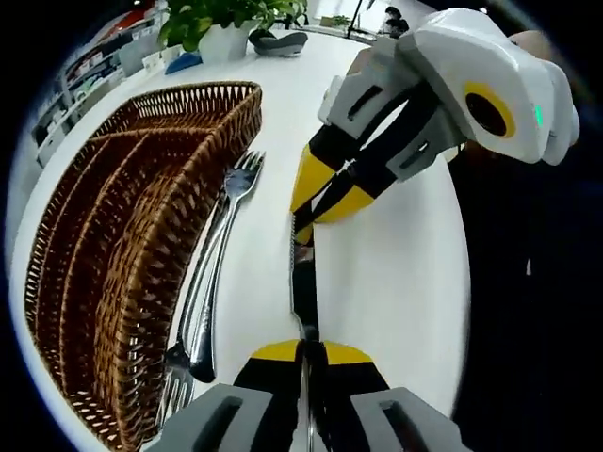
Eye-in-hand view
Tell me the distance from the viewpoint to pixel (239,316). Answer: Pixel (239,316) sits about 119 mm away.
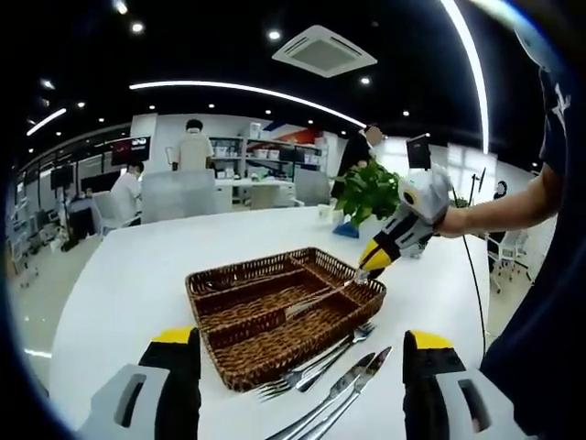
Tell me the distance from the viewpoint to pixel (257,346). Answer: Pixel (257,346) sits about 261 mm away.
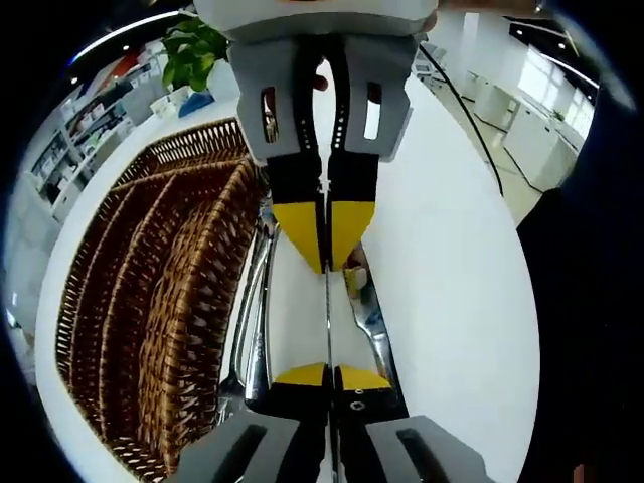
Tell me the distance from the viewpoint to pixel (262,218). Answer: Pixel (262,218) sits about 169 mm away.
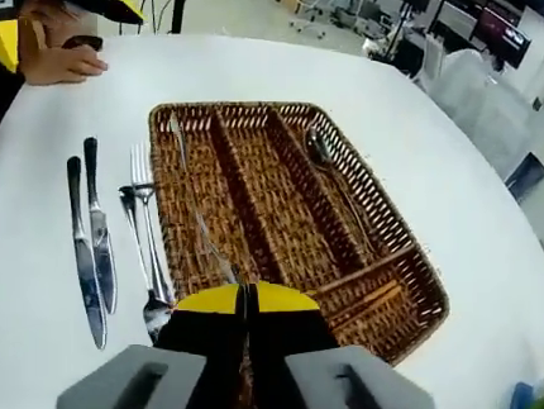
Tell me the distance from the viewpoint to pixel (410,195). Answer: Pixel (410,195) sits about 404 mm away.
